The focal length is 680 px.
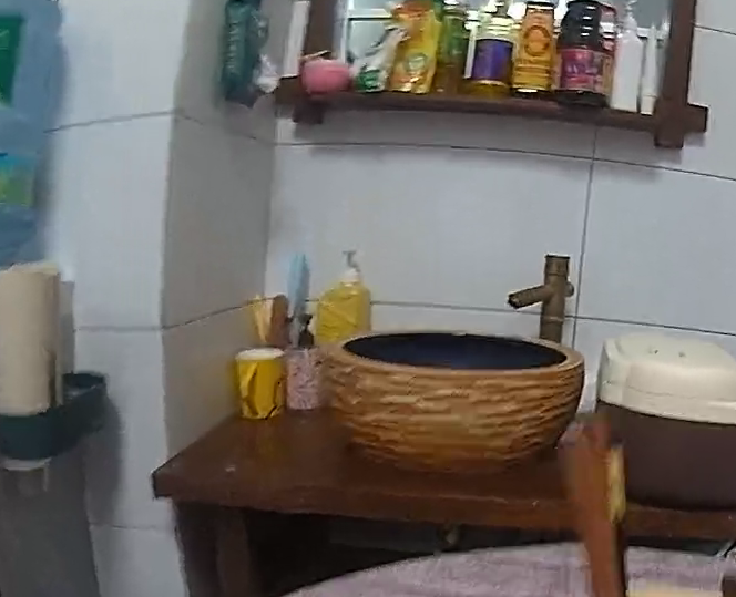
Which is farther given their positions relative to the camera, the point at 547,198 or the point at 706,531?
the point at 547,198

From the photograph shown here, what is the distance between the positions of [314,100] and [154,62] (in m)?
0.366

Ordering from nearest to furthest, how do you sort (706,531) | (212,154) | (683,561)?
(683,561)
(706,531)
(212,154)

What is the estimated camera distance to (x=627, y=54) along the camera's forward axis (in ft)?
3.556

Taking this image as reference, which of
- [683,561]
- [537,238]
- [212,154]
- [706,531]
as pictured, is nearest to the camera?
[683,561]

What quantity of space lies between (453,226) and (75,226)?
0.665 meters

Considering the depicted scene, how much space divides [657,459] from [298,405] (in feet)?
2.116

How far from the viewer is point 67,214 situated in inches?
37.81

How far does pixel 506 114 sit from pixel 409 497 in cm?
72.9

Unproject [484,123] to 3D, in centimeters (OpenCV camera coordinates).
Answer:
(19.9, -32.9, 122.8)

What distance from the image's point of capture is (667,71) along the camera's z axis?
1.122 meters

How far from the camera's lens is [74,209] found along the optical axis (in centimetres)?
95.8

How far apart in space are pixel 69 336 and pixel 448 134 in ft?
2.413

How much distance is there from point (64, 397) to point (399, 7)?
0.844 meters

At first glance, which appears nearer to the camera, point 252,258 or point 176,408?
point 176,408

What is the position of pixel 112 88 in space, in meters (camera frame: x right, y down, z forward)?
(-0.390, -0.323, 0.932)

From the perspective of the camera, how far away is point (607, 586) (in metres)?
0.265

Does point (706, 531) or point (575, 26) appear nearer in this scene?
point (706, 531)

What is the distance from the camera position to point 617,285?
3.933 feet

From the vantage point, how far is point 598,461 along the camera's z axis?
0.919ft

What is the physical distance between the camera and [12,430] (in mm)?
751

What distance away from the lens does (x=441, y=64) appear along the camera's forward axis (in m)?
1.158

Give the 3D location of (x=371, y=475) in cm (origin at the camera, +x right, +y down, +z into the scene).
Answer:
(0.2, 23.2, 88.2)
